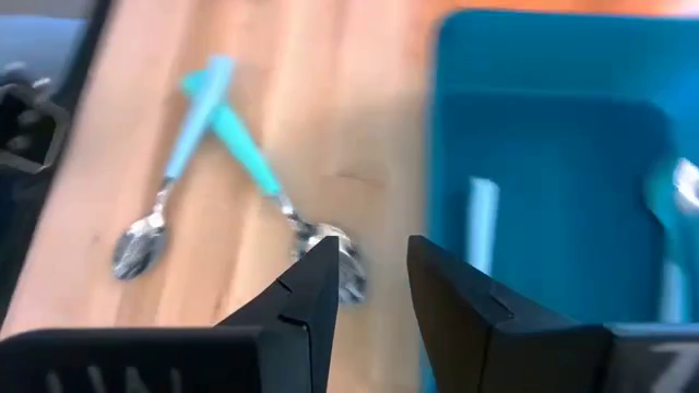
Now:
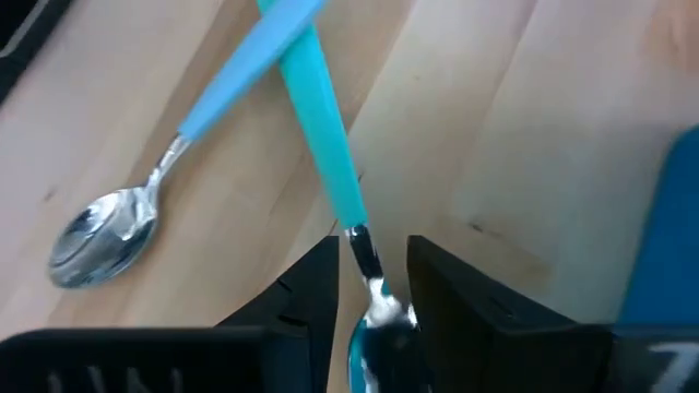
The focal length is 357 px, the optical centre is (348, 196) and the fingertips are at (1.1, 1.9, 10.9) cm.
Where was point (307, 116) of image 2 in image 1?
[233, 147]
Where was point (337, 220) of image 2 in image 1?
[266, 198]
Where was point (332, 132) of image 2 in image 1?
[250, 151]
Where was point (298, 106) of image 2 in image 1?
[227, 144]
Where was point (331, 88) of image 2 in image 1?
[243, 128]
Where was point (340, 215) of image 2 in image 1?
[266, 192]
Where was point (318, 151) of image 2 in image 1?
[245, 164]
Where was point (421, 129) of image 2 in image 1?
[299, 134]
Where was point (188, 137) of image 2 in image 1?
[171, 178]
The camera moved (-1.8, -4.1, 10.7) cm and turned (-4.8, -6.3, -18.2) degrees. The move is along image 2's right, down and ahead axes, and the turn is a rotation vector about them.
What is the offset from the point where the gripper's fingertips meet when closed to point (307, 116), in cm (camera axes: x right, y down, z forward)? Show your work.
Match in image 1: (233, 147)
Lens distortion: small
With the camera's turn undone = (233, 147) rotated by (4.8, 6.3, 18.2) degrees = (298, 91)
Disparity in y = 91 - 116 = -25 px
Pixels from centre = 91 - 196 = -105 px
Depth = (focal length × move down - pixels from centre × move ahead) / disparity = (357 × (-4.1) - (-105) × 10.7) / (-25) = (-1463.7 - (-1123.5)) / (-25) = -340.2 / (-25) = 13.6 cm
Right of the camera = (x - centre x) × depth / focal length = (307 - 348) × 13.6 / 357 = -1.6 cm
Down from the camera = (y - centre y) × depth / focal length = (116 - 196) × 13.6 / 357 = -3.0 cm
Offset = (right, down, depth) - fingertips = (-1.6, -3.0, 13.6) - (1.1, 1.9, 10.9) = (-2.7, -4.9, 2.7) cm
Between the fingers? no
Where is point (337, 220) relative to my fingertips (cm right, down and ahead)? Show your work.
Match in image 1: (266, 198)
Lens distortion: small
With the camera's turn undone = (266, 198) rotated by (4.8, 6.3, 18.2) degrees = (314, 149)
Disparity in y = 149 - 220 = -71 px
Pixels from centre = 149 - 196 = -47 px
Depth = (focal length × move down - pixels from centre × move ahead) / disparity = (357 × (-4.1) - (-47) × 10.7) / (-71) = (-1463.7 - (-502.9)) / (-71) = -960.8 / (-71) = 13.5 cm
Right of the camera = (x - centre x) × depth / focal length = (337 - 348) × 13.5 / 357 = -0.4 cm
Down from the camera = (y - centre y) × depth / focal length = (220 - 196) × 13.5 / 357 = 0.9 cm
Offset = (right, down, depth) - fingertips = (-0.4, 0.9, 13.5) - (1.1, 1.9, 10.9) = (-1.5, -1.0, 2.6) cm
Between the fingers? no
